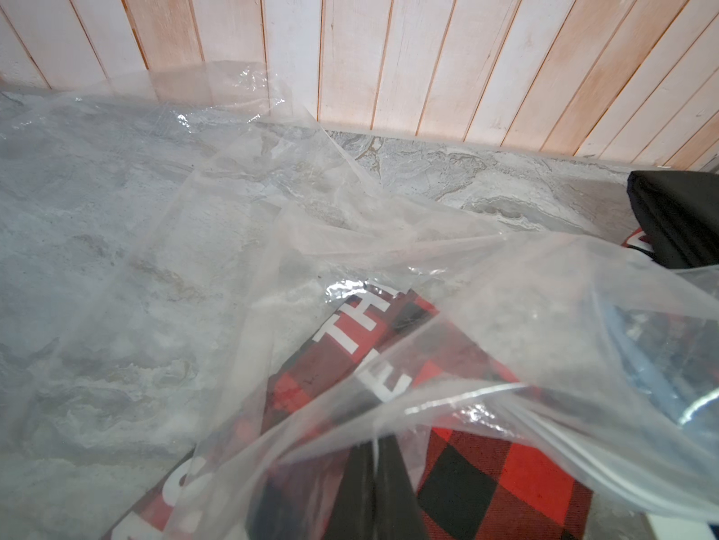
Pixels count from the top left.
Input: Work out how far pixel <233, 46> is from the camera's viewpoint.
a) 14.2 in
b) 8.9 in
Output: a) 14.2 in
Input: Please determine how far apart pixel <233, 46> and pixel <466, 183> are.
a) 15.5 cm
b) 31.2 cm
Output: b) 31.2 cm
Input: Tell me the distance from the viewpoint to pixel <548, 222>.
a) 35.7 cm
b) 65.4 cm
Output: a) 35.7 cm
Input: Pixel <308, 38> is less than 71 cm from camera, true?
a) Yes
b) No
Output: a) Yes
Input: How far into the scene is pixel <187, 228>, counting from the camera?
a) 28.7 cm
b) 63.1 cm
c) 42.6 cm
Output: a) 28.7 cm
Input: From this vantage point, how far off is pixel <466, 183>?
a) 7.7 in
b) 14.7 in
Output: b) 14.7 in
